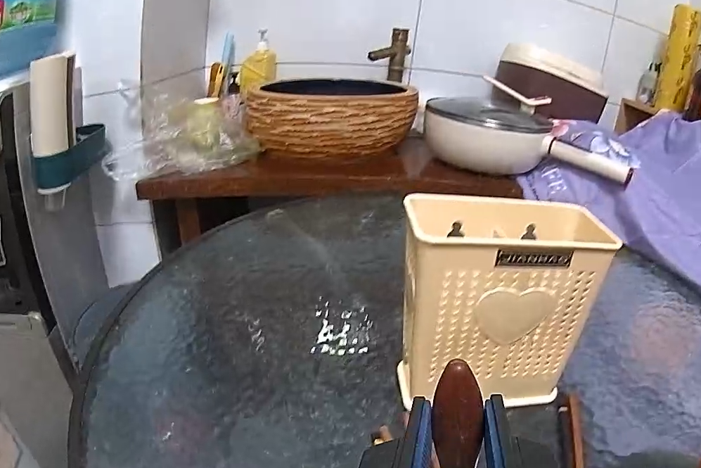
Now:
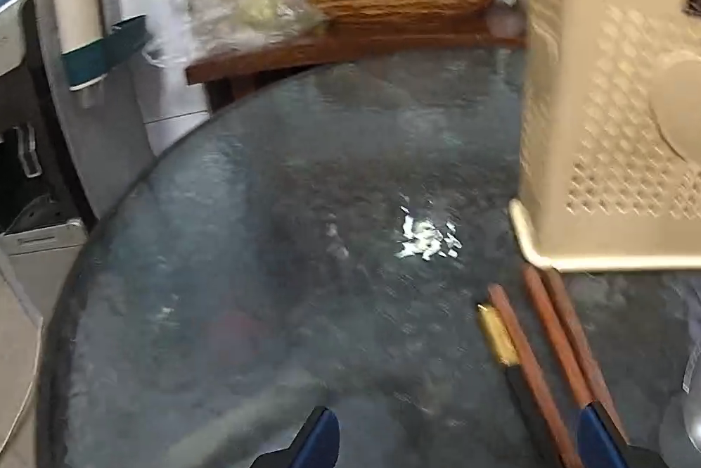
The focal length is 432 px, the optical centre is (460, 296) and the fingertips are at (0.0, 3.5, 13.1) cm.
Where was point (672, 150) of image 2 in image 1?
[495, 342]
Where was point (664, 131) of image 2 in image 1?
[487, 333]
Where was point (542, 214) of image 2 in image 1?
[413, 377]
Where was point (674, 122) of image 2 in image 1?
[493, 327]
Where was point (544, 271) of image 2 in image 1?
[412, 414]
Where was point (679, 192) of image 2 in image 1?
[505, 363]
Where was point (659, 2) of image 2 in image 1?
[479, 263]
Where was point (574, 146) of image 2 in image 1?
[429, 346]
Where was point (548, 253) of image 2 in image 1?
[418, 400]
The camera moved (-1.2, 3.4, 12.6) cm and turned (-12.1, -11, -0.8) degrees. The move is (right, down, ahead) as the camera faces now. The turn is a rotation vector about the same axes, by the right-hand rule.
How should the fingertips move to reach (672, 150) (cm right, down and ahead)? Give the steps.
In image 1: (495, 342)
Lens distortion: too large to triangulate
Depth by eye ≈ 16.9 cm
Right of the camera ≈ 9.5 cm
Down from the camera ≈ -6.6 cm
Offset = (right, down, depth) − fingertips = (9.5, -6.6, 16.9) − (0.0, 3.5, 13.1) = (9.5, -10.1, 3.8) cm
Would closing now pinch that exact spot? no
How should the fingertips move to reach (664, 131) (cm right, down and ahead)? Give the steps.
In image 1: (487, 333)
Lens distortion: too large to triangulate
Depth by eye ≈ 16.0 cm
Right of the camera ≈ 8.7 cm
Down from the camera ≈ -7.0 cm
Offset = (right, down, depth) − fingertips = (8.7, -7.0, 16.0) − (0.0, 3.5, 13.1) = (8.7, -10.5, 2.9) cm
Would closing now pinch that exact spot? no
